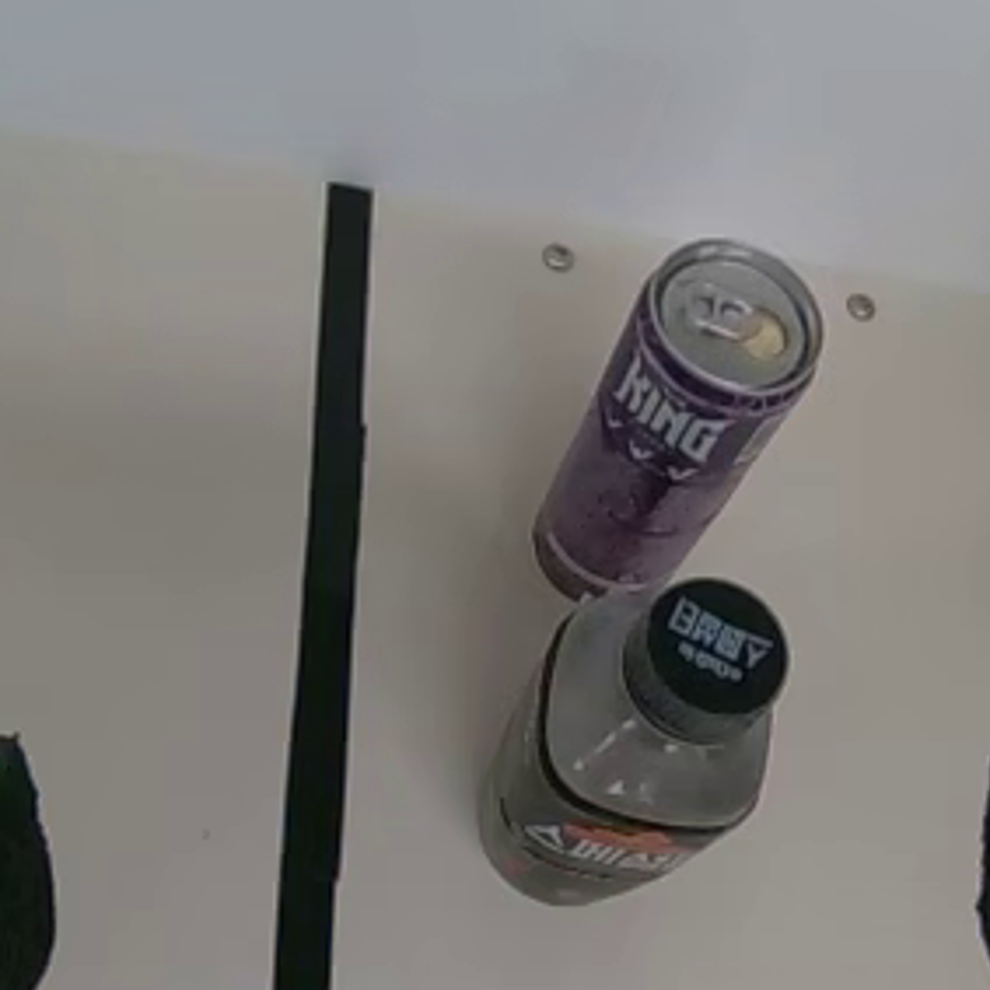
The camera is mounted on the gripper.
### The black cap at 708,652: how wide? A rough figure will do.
Somewhere near 4 centimetres.

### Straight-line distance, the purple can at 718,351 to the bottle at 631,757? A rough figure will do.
About 12 centimetres, straight-line.

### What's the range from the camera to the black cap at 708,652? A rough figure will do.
Close to 35 centimetres.

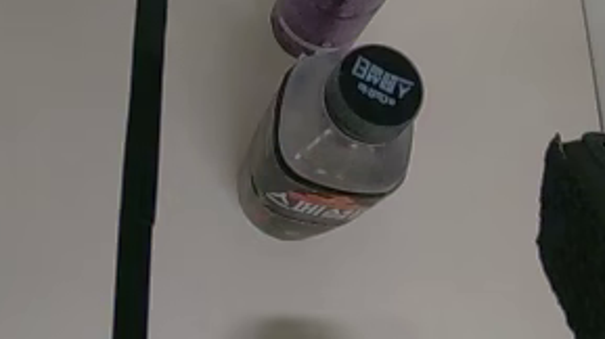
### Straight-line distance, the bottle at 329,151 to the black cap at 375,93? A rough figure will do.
About 4 centimetres, straight-line.

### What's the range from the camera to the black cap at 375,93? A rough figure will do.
Close to 35 centimetres.

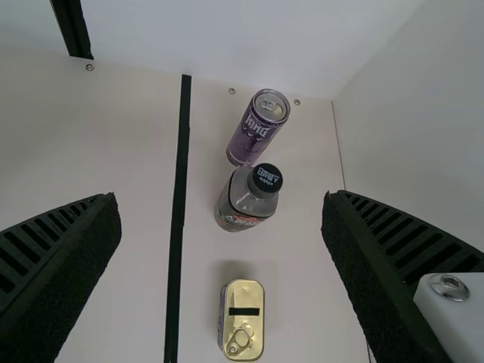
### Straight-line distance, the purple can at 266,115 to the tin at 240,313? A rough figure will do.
About 27 centimetres, straight-line.

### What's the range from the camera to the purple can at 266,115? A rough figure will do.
Close to 40 centimetres.

